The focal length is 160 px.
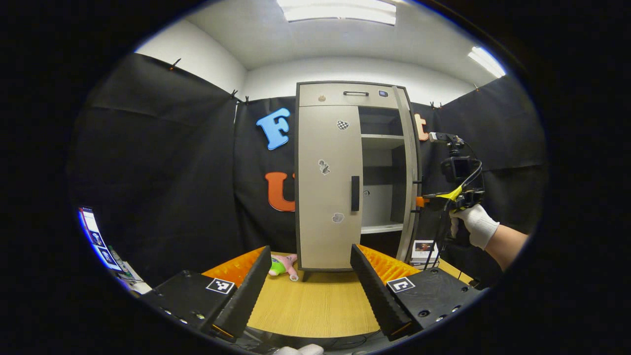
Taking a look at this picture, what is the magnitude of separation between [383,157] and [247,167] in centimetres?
96.3

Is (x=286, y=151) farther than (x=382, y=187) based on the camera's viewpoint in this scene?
Yes

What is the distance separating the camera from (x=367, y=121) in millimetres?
806

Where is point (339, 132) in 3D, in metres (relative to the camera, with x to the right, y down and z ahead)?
(0.108, -0.220, 0.616)

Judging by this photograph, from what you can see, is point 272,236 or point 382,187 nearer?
point 382,187

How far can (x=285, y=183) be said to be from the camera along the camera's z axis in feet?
3.713

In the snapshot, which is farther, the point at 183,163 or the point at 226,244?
the point at 226,244

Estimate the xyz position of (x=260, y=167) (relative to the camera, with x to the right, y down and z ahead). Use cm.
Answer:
(-40.1, -10.7, 113.2)

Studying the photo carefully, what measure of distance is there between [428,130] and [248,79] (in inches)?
79.77

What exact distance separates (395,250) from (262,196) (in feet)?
3.247

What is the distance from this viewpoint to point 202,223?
0.814 metres

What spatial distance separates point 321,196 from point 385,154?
53.2cm

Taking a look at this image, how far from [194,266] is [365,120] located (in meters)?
1.485

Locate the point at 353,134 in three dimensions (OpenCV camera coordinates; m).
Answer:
(0.166, -0.214, 0.613)

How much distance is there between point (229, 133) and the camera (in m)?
1.052

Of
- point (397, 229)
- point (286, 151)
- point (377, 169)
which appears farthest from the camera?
point (286, 151)

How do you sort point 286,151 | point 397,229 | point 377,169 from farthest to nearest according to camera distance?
point 286,151 → point 377,169 → point 397,229

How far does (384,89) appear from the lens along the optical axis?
1.969ft

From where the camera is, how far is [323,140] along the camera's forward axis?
620 mm

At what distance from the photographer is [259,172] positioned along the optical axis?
1.133 meters

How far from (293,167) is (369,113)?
0.673m

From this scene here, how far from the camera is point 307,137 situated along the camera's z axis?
24.51 inches

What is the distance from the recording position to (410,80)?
3.942 ft
